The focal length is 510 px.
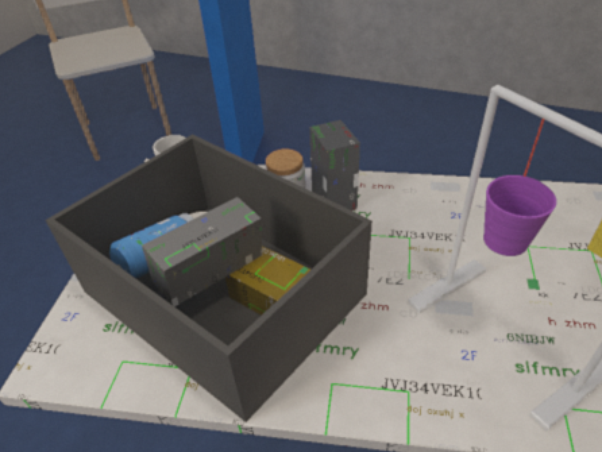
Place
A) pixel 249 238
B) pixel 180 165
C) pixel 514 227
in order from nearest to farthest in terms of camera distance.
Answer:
pixel 514 227, pixel 249 238, pixel 180 165

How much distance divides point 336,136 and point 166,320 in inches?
18.44

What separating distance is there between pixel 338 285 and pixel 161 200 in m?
0.39

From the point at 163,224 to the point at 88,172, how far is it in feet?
6.32

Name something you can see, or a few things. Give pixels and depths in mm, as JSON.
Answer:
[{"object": "box", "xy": [335, 163], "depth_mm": 940}, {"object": "cup", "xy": [520, 201], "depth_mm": 653}]

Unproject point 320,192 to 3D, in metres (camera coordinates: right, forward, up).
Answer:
(0.039, 1.021, 0.067)

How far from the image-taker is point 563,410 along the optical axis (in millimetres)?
679

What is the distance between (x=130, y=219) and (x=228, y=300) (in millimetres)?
229

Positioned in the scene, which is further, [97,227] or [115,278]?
[97,227]

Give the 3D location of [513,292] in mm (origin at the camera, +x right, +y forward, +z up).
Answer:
(365, 856, -114)

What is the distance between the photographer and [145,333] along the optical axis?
0.79 m

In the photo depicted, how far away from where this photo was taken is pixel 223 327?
827 millimetres

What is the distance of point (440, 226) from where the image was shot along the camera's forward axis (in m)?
0.99

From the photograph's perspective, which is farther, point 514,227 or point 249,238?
point 249,238

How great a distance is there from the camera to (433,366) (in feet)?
2.48

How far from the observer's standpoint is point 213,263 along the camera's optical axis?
77.7 cm

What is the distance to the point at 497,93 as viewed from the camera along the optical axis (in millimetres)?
619

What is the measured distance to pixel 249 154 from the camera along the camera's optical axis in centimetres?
247.1
